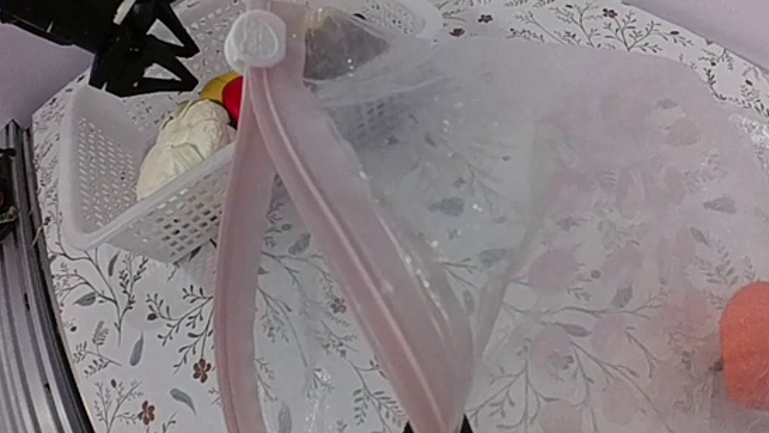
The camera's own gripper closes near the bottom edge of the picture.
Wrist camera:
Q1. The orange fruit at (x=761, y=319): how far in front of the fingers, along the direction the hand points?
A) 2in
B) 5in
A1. B

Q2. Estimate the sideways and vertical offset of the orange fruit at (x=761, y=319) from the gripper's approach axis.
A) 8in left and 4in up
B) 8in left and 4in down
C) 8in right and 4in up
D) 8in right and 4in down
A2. D

